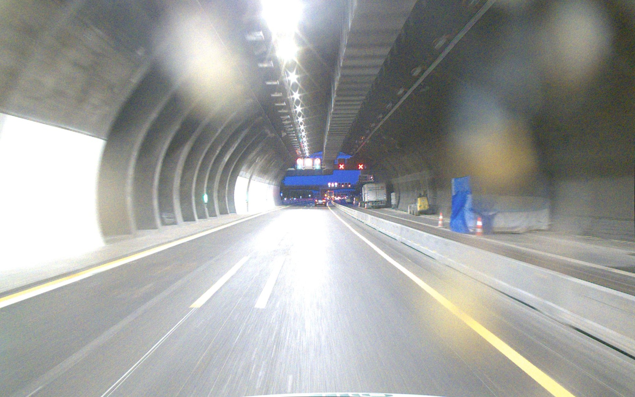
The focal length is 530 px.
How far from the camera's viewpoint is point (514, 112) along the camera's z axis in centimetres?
2393

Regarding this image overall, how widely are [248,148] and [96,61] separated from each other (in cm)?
3054

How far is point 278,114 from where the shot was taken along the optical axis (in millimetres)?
37368

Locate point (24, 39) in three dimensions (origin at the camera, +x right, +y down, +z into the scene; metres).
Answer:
(-5.60, -2.79, 10.04)

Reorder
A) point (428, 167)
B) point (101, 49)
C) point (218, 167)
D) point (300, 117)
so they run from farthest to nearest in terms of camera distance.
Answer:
point (428, 167) > point (300, 117) > point (218, 167) > point (101, 49)

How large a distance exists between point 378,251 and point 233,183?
1171 inches

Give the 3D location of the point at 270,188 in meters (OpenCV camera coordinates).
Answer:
(-7.23, -0.95, 73.53)

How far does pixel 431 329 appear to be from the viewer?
6.23 meters

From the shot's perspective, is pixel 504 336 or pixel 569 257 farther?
pixel 569 257

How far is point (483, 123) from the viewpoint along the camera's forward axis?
28.0 metres

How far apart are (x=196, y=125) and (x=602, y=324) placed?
21.3 meters

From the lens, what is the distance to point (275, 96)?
1174 inches

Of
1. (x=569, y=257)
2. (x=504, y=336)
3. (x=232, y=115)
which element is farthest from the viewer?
(x=232, y=115)

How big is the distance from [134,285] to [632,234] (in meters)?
15.6

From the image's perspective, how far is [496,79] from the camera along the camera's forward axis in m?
22.7

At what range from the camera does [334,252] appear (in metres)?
14.8

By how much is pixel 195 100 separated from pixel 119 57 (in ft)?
25.9

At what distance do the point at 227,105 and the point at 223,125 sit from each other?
1047 millimetres

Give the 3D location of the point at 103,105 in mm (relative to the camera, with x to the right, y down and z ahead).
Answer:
(-5951, -2325, 14519)

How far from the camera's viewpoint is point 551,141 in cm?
2262

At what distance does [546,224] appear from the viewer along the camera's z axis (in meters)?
22.8

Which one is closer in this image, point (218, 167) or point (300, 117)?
point (218, 167)
